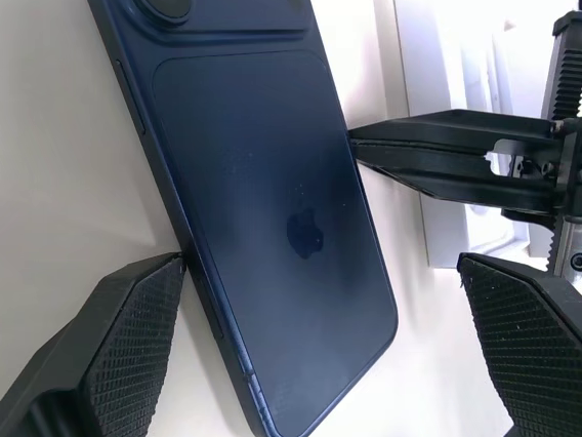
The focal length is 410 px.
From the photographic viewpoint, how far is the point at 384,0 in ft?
0.585

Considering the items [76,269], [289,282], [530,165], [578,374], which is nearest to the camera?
[578,374]

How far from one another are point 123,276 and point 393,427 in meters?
0.131

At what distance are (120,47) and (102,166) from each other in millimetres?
25

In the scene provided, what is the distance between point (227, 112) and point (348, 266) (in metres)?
0.063

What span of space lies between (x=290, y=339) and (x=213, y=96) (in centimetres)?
6.6

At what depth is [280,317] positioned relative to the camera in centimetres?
10.8

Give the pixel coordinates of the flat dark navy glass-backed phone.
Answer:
(265, 219)

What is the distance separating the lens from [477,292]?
0.095 m

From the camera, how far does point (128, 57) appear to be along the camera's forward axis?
0.085 m

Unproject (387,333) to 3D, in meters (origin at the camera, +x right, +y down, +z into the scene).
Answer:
(0.036, 0.043, 0.147)

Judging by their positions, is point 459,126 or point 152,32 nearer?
point 152,32

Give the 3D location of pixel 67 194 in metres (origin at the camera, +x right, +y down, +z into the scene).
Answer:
(-0.046, -0.005, 0.081)

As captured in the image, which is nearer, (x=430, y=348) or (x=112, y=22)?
(x=112, y=22)

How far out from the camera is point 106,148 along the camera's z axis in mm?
87

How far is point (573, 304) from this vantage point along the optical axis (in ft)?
0.226

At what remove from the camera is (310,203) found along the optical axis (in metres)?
0.123

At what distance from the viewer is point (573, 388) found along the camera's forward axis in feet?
0.201
